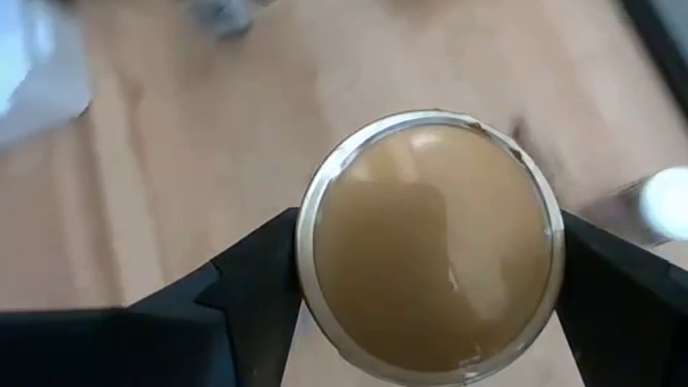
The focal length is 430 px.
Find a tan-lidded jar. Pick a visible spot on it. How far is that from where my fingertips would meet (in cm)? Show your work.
Where the fingertips would meet: pixel (430, 223), depth ≈ 10.9 cm
Tan-lidded jar: pixel (424, 241), depth ≈ 8.7 cm
Ahead = object depth − fingertip depth = 8.7 − 10.9 = -2.2 cm
Right of the fingertips ≈ -0.3 cm
Down from the fingertips ≈ 0.0 cm
Straight-line distance = √(ahead² + right² + down²) = √((-2.2)² + (-0.3)² + 0.0²) = 2.2 cm
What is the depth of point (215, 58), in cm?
44.3
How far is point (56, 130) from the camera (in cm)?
44.4
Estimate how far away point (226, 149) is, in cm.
41.8
